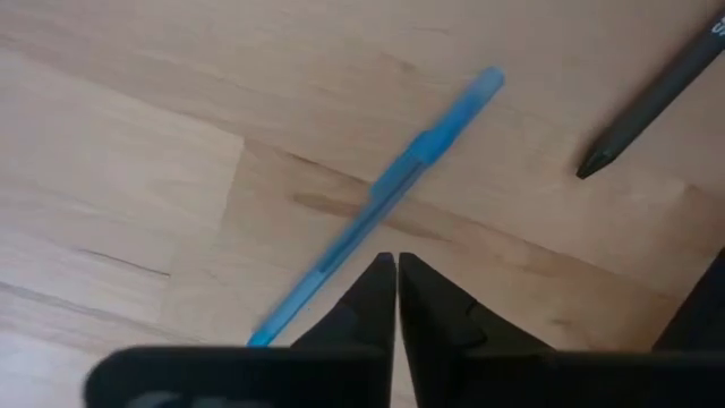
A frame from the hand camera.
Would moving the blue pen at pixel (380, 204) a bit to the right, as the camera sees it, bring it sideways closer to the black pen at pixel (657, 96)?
yes
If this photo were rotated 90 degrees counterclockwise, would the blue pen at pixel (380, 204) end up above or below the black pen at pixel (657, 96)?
below
